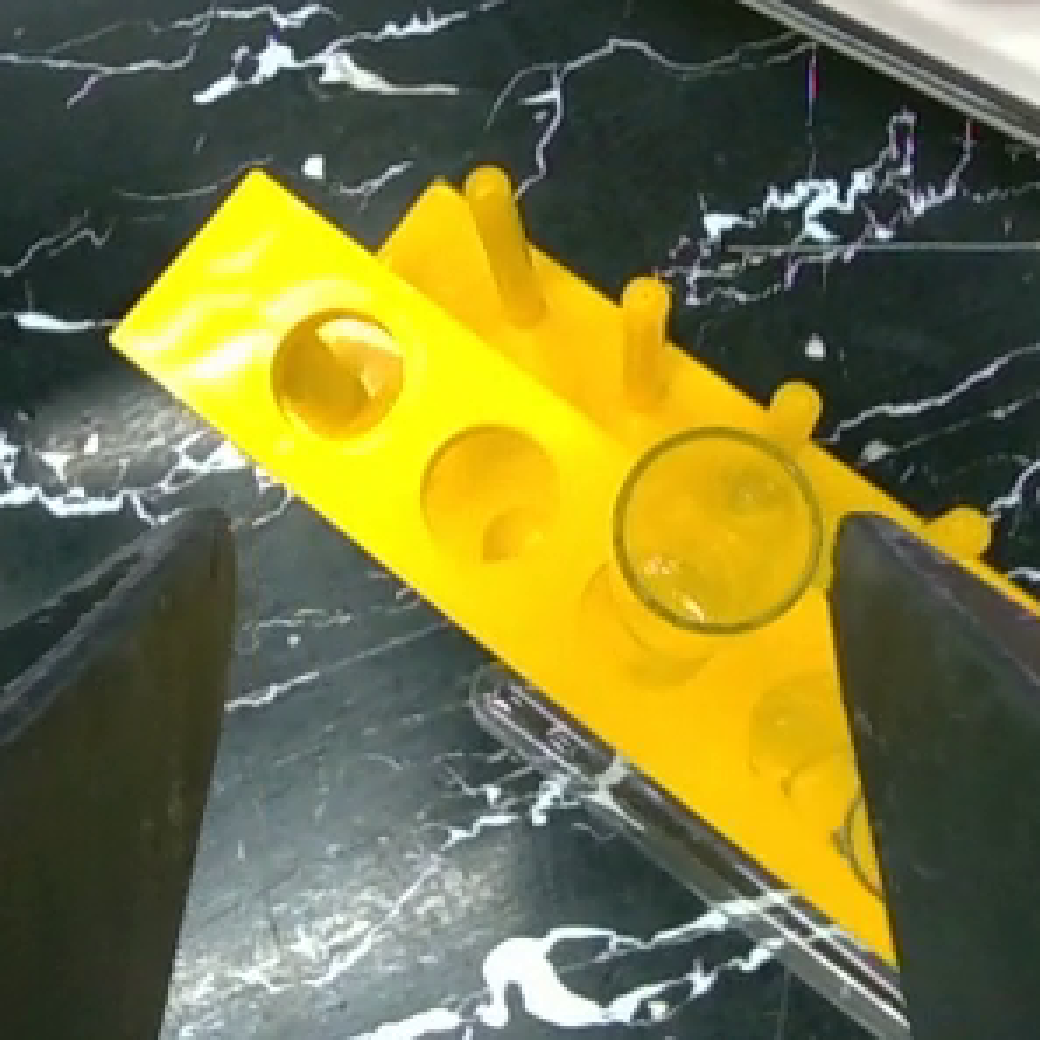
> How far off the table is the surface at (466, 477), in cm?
8.9 centimetres
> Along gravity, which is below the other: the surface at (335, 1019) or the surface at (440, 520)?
the surface at (335, 1019)
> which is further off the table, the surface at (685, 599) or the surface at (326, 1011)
the surface at (685, 599)
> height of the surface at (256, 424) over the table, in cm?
9.1 centimetres
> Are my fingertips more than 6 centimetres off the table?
yes
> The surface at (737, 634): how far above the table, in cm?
9.6 centimetres
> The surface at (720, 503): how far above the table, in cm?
9.3 centimetres
